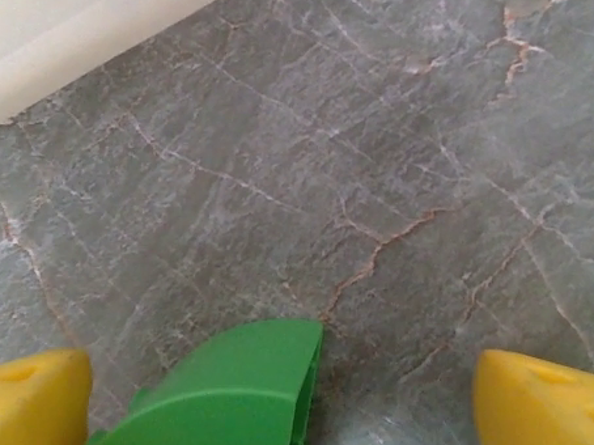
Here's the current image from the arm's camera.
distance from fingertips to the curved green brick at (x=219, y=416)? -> roughly 2.2 cm
